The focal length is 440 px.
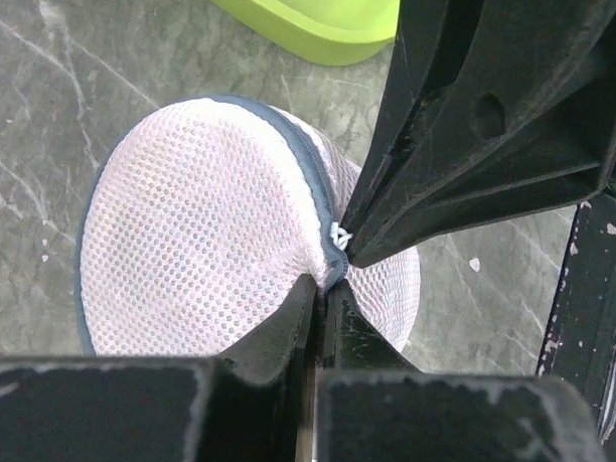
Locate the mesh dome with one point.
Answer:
(202, 232)

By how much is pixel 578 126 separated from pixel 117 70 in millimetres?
316

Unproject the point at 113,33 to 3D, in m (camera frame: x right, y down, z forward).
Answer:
(-0.141, -0.144, 0.329)

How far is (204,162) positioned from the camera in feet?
0.566

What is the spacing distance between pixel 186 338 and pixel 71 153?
0.205 metres

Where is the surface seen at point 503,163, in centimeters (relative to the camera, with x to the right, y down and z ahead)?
(5.2, -1.8, 11.2)

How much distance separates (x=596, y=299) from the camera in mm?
333

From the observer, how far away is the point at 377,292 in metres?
0.164

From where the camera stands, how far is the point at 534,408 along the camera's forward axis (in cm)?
3.1

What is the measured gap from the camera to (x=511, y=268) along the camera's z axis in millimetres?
332

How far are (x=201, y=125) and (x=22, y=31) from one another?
0.790 feet

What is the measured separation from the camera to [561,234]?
0.341m

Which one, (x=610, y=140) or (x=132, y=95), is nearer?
(x=610, y=140)

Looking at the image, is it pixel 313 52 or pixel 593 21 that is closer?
pixel 593 21

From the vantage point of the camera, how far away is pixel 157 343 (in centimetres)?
17.8

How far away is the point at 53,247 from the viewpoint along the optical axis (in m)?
0.303

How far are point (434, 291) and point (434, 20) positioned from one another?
0.263 metres

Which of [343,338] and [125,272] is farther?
[125,272]
